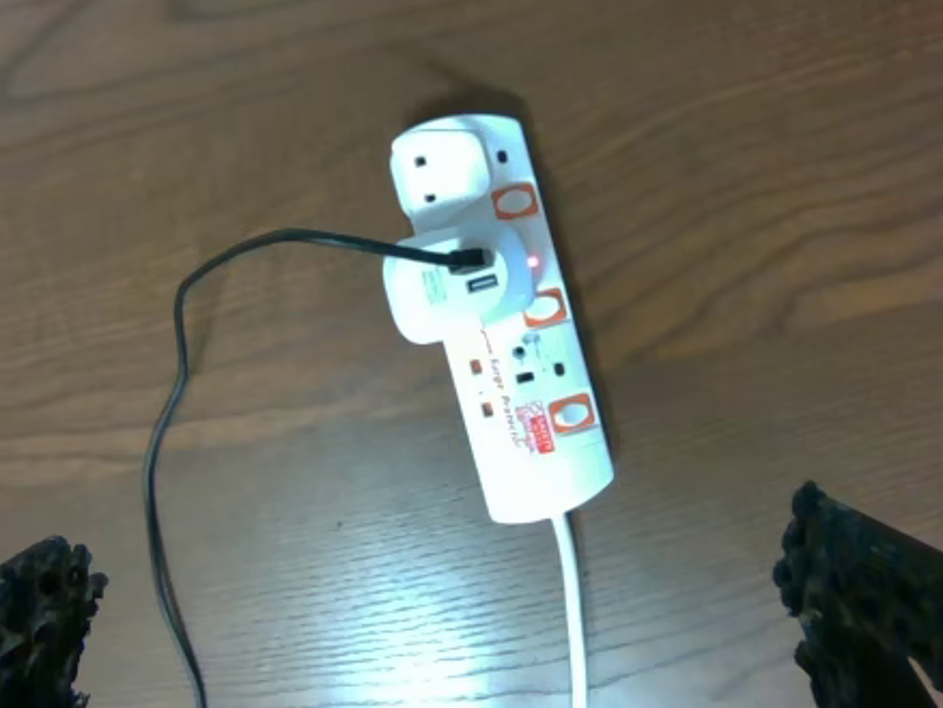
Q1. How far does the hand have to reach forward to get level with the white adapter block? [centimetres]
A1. About 24.4 centimetres

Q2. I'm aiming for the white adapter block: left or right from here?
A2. Right

